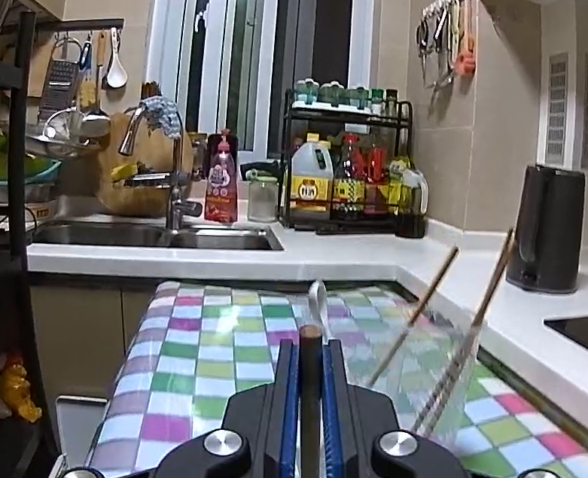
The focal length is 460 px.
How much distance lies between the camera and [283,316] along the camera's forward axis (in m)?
0.755

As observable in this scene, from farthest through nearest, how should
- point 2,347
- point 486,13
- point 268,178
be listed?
point 268,178 → point 486,13 → point 2,347

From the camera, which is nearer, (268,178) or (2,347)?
(2,347)

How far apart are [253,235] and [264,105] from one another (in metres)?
0.492

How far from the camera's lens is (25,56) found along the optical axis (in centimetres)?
75.0

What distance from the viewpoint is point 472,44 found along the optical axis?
1.060 m

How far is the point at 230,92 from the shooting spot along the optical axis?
1540 mm

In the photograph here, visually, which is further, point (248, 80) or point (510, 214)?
point (248, 80)

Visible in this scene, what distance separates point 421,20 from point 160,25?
87.7 cm

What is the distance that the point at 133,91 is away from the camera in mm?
1381

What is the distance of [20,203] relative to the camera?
0.809 m

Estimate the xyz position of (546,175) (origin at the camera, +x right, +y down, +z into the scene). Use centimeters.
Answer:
(46.9, -11.9, 76.3)

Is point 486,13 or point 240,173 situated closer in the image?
point 486,13

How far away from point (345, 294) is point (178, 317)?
334mm

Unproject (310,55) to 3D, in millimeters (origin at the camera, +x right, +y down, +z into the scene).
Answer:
(55, -645, 1538)

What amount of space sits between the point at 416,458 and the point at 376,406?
0.017 m

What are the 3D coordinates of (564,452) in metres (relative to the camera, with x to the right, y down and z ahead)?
(0.278, 0.223, 0.384)

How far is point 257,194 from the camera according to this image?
1.458m

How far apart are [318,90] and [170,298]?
83.1 cm

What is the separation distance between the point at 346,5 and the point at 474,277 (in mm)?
1117

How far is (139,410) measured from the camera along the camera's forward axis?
454mm

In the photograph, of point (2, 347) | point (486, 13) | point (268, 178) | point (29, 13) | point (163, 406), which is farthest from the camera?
point (268, 178)

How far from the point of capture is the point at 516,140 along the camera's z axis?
1104mm
